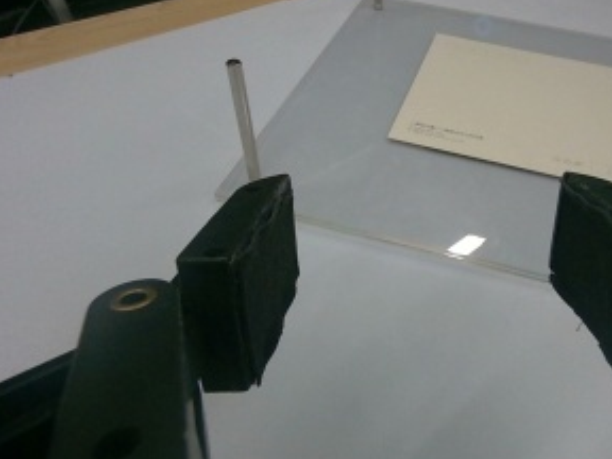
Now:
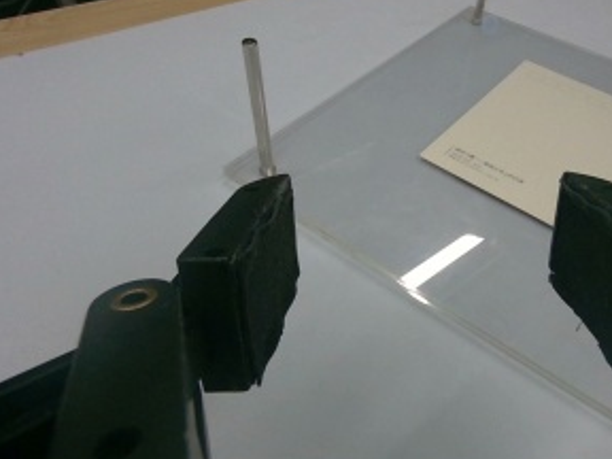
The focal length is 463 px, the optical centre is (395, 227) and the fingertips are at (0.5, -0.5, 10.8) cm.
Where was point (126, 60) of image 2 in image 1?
[114, 78]
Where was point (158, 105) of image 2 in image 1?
[146, 122]
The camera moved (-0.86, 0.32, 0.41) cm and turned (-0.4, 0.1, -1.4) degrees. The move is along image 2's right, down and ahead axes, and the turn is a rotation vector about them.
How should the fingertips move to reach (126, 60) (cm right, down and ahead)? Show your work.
Match in image 1: (114, 78)
Lens distortion: small
Corrected for the turn = (114, 78) rotated by (0.4, -0.1, 1.4) degrees = (116, 67)
Disparity in x = 116 - 126 = -10 px
Pixels from centre = 116 - 395 = -279 px
Depth = (focal length × move right - pixels from centre × move ahead) / disparity = (463 × (-0.86) - (-279) × 0.41) / (-10) = (-398.18 - (-114.39)) / (-10) = -283.79 / (-10) = 28.4 cm
Right of the camera ≈ -16.7 cm
Down from the camera ≈ -10.4 cm
From the fingertips = (right, down, depth) - fingertips = (-16.7, -10.4, 28.4) - (0.5, -0.5, 10.8) = (-17.2, -9.9, 17.6) cm
Would the fingertips close on that exact spot? no
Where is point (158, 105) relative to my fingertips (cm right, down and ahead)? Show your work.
Match in image 1: (146, 122)
Lens distortion: small
Corrected for the turn = (146, 122) rotated by (0.4, -0.1, 1.4) degrees = (147, 112)
Disparity in x = 147 - 158 = -11 px
Pixels from centre = 147 - 395 = -248 px
Depth = (focal length × move right - pixels from centre × move ahead) / disparity = (463 × (-0.86) - (-248) × 0.41) / (-11) = (-398.18 - (-101.68)) / (-11) = -296.5 / (-11) = 27.0 cm
Right of the camera ≈ -14.0 cm
Down from the camera ≈ -7.2 cm
From the fingertips = (right, down, depth) - fingertips = (-14.0, -7.2, 27.0) - (0.5, -0.5, 10.8) = (-14.5, -6.7, 16.2) cm
Would the fingertips close on that exact spot? no
